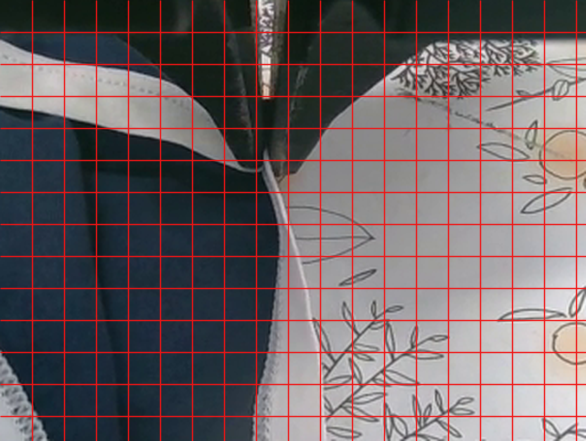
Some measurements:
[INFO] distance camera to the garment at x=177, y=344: 12.4 centimetres
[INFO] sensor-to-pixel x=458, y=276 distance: 13.7 centimetres
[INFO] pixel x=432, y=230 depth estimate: 14.3 centimetres
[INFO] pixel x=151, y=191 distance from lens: 13.2 centimetres
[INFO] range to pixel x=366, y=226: 14.6 centimetres
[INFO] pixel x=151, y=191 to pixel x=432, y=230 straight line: 5.8 centimetres
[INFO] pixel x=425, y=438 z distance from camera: 12.2 centimetres
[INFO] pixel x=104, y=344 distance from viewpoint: 11.9 centimetres
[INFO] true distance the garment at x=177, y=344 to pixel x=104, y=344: 1.3 centimetres
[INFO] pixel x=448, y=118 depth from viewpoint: 15.6 centimetres
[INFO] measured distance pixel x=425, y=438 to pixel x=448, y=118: 7.1 centimetres
